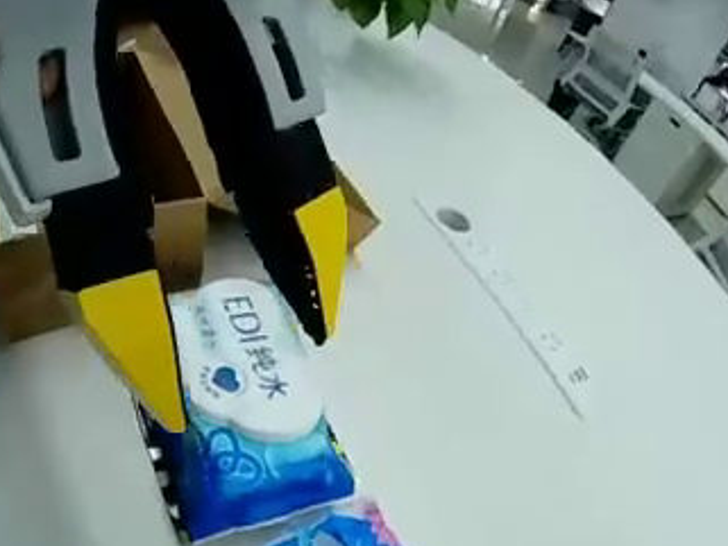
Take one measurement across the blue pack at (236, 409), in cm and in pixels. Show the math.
Real size ≈ 13.8 cm
Edges: (196, 292), (274, 520)
Size in the image = √((274 − 196)² + (520 − 292)²) = 241 px
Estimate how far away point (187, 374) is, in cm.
24.0
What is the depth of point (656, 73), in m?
3.37
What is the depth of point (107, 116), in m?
0.09
